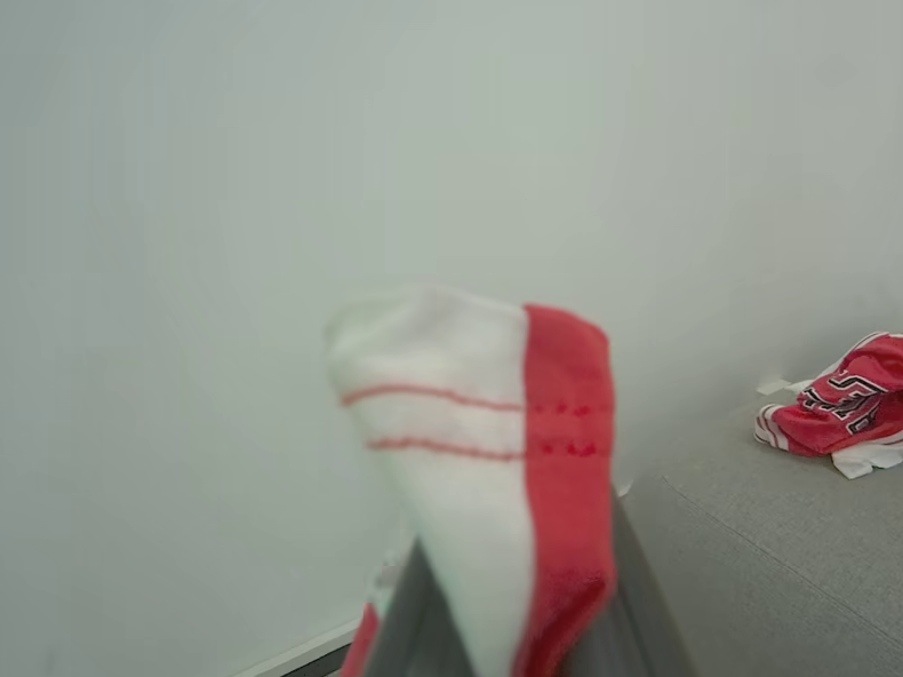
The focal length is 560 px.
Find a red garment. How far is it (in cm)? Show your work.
Position in the image: (888, 395)
Edges: (858, 344), (870, 441)
Apparent size = sqrt((870 - 858)^2 + (441 - 344)^2) = 98 px
Physical size: about 10.0 cm
Depth = focal length * physical size / apparent size = 560 * 10.0 / 98 = 57.1 cm
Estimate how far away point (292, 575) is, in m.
0.705
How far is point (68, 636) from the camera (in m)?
0.579
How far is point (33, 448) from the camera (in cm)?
51.4
